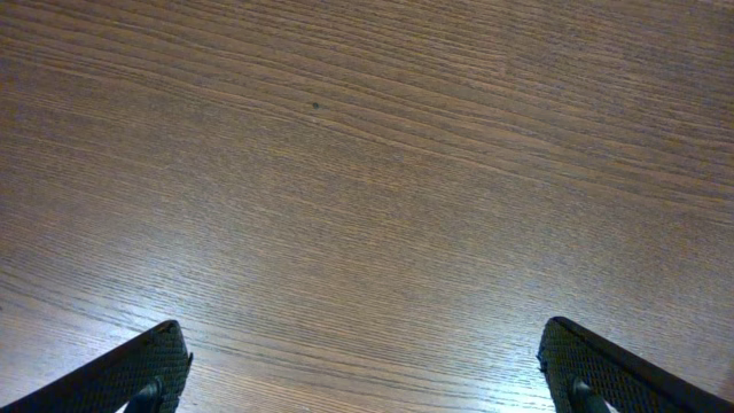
Check the photo: how much farther is the spot at [694, 297] than the spot at [571, 387]? Answer in a sentence.

Depth-wise, the spot at [694, 297] exceeds the spot at [571, 387] by 13.7 cm.

